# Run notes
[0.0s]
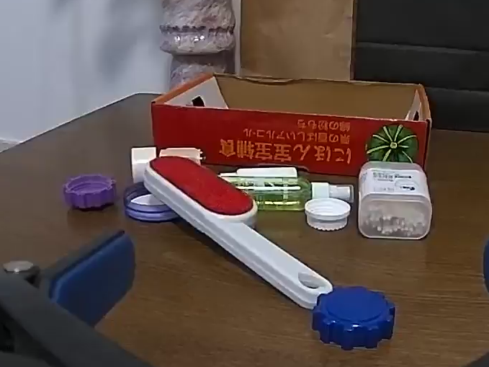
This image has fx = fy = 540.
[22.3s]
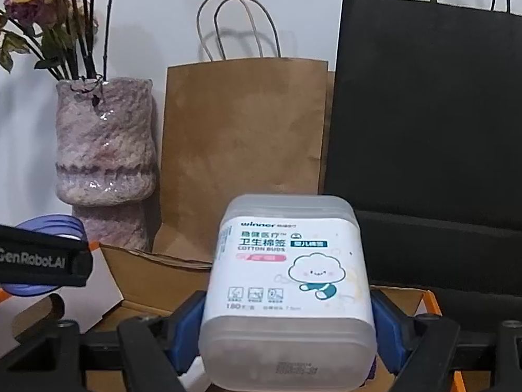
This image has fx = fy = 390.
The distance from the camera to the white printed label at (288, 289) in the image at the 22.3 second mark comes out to 12.4 cm.
